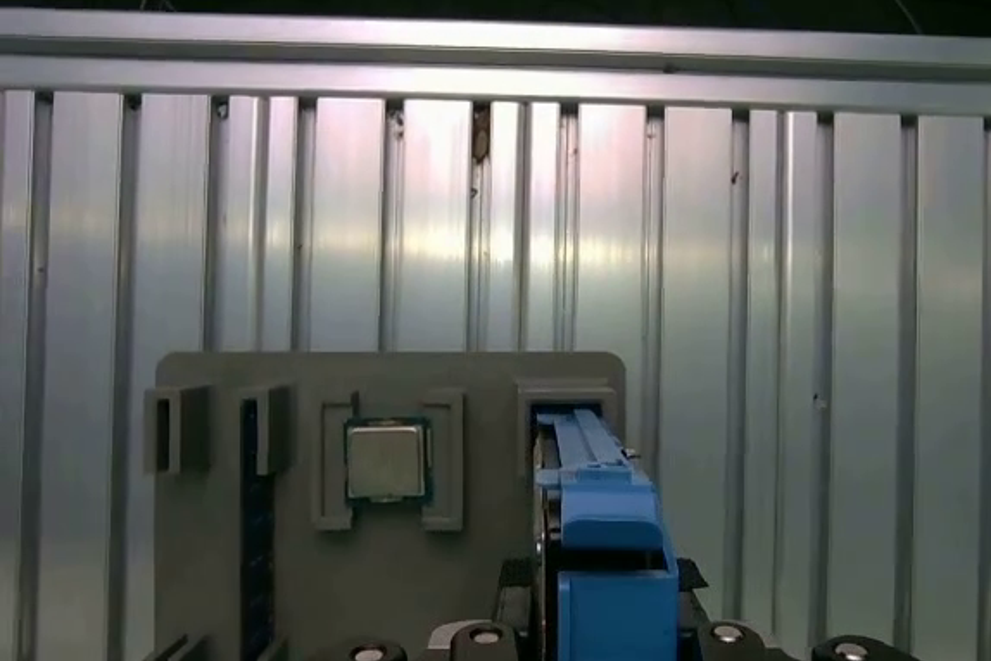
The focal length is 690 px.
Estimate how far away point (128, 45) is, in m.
0.309
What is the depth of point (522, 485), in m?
0.301
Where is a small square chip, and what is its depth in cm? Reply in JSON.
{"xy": [389, 461], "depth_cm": 28.8}
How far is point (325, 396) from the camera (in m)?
0.294
